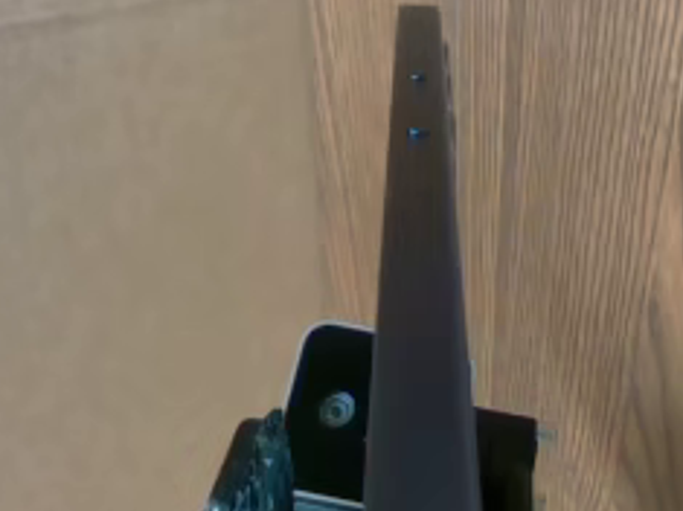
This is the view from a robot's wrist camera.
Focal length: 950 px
Operator: does the point at (204,50) sit further than 100 centimetres away from the lens
Robot: No
Operator: which one closer to camera, the point at (56,451) or the point at (611,326)? Reply in plain English.
Robot: It looks like the point at (611,326) is nearer.
Operator: What is the depth value of the point at (196,413)? Reply in plain English.
Robot: 60.0 centimetres from the camera.
Operator: What's the depth of the point at (341,184) in this frame? Reply in plain English.
Robot: Maybe 55.9 centimetres.
Operator: What is the direct line distance between the point at (518,329) and the point at (611,326)? Reply in plain English.
Robot: Close to 6.8 centimetres.
Operator: Given the point at (646,30) and the point at (518,329), return the one farther from the camera. Reply in plain English.
Robot: Looks like the point at (518,329).
Operator: What is the distance between the point at (341,184) and the point at (204,50), measured point to point? Reply in plain English.
Robot: About 11.0 centimetres.
Operator: Work out how far the point at (646,30) is from the point at (196,413). Reply in plain English.
Robot: Estimated: 38.1 centimetres.
